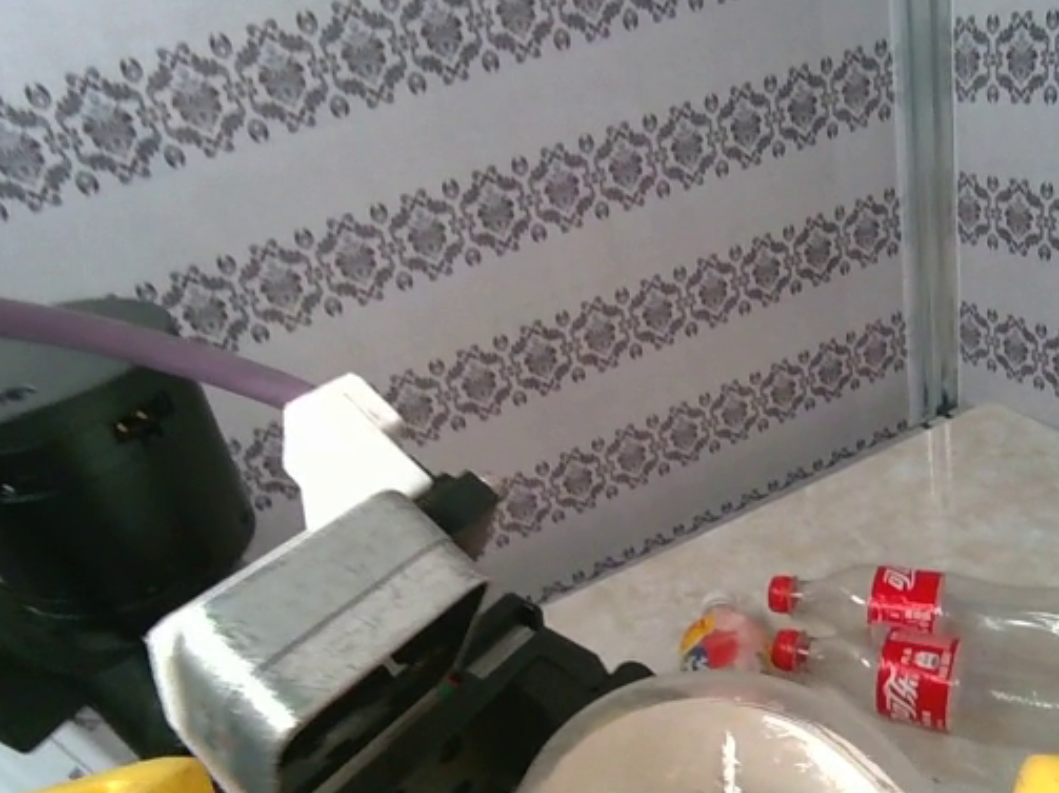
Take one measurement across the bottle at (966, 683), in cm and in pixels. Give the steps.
Actual size ≈ 5.6 cm
Edges: (958, 734), (972, 648)
Size in pixels = √((972 - 958)² + (734 - 648)²) = 87 px
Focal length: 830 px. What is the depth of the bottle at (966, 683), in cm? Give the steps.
Distance from the camera = focal length · actual size / size in pixels = 830 · 5.6 / 87 = 53.4 cm
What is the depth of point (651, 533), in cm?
87.5
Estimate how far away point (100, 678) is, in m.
0.198
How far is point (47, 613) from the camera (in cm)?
18.2
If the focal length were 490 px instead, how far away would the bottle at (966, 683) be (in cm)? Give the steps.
Distance from the camera = focal length · actual size / size in pixels = 490 · 5.6 / 87 = 31.5 cm
